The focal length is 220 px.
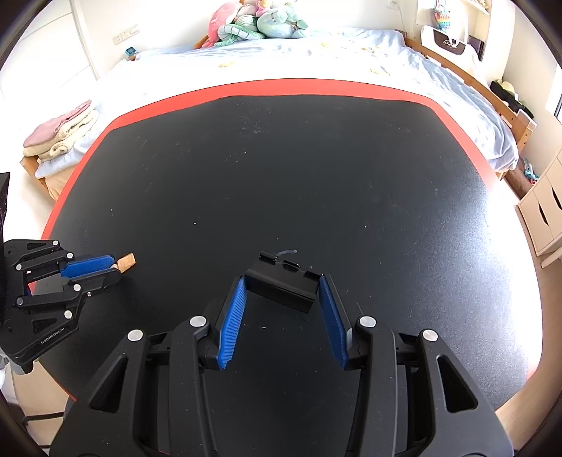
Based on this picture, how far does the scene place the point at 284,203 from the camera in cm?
18.3

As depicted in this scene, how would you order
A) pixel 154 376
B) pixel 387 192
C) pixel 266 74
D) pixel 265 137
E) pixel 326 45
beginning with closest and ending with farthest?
pixel 154 376 < pixel 387 192 < pixel 265 137 < pixel 266 74 < pixel 326 45

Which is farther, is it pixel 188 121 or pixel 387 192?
pixel 188 121

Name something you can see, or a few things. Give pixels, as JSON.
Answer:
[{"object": "small grey thread", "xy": [286, 251]}]

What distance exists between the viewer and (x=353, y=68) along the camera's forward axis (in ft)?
1.713

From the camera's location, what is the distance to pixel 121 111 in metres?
0.516

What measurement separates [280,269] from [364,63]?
81.9 centimetres

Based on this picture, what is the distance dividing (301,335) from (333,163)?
15.8 centimetres

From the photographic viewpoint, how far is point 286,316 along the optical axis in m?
0.136

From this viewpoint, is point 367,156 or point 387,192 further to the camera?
point 367,156

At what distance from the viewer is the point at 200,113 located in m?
0.279

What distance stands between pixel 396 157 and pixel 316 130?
0.098m

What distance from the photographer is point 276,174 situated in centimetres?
20.0

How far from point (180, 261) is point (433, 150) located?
306 millimetres

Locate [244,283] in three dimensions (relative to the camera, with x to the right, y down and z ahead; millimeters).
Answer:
(-20, 31, 116)

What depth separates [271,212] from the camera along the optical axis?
178 mm

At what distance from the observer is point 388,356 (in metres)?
0.055

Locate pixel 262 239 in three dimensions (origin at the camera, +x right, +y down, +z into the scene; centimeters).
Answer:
(-1.4, 0.9, 16.6)
